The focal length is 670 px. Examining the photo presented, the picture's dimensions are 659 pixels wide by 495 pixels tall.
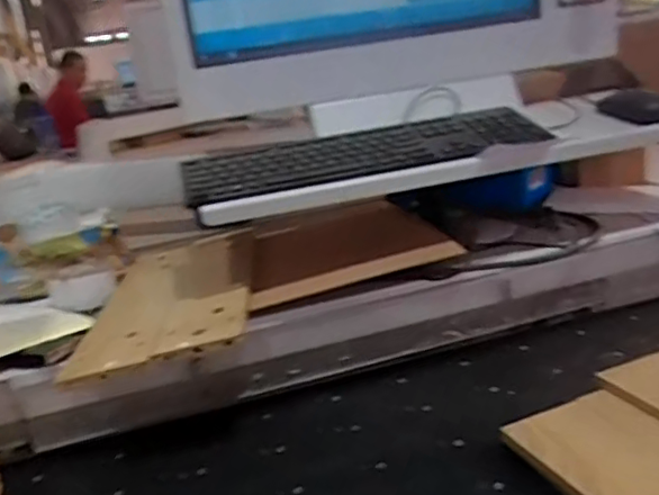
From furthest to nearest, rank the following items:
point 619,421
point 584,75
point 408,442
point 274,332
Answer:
point 584,75, point 274,332, point 408,442, point 619,421

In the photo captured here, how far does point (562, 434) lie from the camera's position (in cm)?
60.5

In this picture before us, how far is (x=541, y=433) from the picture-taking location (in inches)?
23.98

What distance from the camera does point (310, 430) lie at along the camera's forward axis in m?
0.73

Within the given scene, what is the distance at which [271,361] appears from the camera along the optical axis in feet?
2.52

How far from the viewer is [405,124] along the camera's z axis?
2.682ft

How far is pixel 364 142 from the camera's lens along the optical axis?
0.79 metres

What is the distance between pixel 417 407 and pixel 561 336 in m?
0.22

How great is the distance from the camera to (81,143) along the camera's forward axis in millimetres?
2404

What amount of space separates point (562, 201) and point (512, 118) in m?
0.21

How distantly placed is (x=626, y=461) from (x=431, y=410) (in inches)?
8.62

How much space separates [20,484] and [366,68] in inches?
29.18

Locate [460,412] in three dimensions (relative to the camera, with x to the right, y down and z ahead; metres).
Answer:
(0.140, 0.176, 0.718)

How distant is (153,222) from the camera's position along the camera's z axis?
1229 mm

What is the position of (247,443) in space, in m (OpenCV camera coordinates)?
(-0.086, 0.207, 0.709)

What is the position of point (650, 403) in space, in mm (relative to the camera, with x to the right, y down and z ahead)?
(295, 143, 617)

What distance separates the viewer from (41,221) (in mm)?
970

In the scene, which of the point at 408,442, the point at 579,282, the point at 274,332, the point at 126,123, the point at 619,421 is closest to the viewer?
the point at 619,421

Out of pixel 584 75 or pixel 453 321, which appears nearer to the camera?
pixel 453 321

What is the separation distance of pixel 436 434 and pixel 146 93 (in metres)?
2.42

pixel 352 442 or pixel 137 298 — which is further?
pixel 137 298

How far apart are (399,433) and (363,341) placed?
0.14 m

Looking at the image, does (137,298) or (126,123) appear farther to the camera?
(126,123)
